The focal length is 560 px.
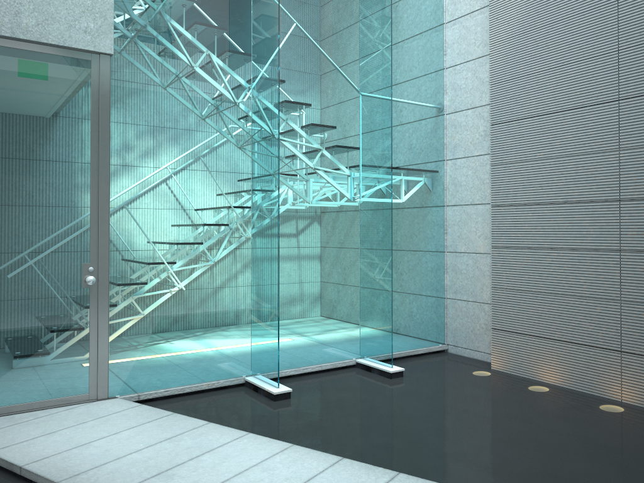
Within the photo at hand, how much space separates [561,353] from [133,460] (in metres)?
2.79

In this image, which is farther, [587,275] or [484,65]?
[484,65]

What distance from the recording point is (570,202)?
3.71 meters

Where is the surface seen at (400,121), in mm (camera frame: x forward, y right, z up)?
(4615, 648, 832)

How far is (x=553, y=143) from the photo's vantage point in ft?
12.6

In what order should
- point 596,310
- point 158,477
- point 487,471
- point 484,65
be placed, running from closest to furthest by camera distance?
point 158,477
point 487,471
point 596,310
point 484,65

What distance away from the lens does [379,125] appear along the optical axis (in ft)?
13.7

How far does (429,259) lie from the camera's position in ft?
15.7

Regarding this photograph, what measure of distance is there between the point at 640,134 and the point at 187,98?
2.80 m

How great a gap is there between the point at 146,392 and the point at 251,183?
4.92ft

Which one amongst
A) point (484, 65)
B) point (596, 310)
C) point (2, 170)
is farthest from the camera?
point (484, 65)

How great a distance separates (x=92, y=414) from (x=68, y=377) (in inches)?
12.4

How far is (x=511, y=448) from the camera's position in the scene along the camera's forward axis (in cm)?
270

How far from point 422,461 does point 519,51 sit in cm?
296

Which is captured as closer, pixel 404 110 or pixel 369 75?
pixel 369 75

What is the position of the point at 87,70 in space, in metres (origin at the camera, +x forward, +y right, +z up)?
(3.27, -1.38, 0.89)

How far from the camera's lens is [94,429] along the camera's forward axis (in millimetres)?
2778

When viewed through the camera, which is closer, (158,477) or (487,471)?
(158,477)

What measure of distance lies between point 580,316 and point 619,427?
83 centimetres

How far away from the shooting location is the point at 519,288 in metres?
4.04

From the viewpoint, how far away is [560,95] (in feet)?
12.5

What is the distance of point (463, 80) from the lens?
15.5ft

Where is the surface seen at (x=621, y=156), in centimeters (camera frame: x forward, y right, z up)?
(344, 185, 40)
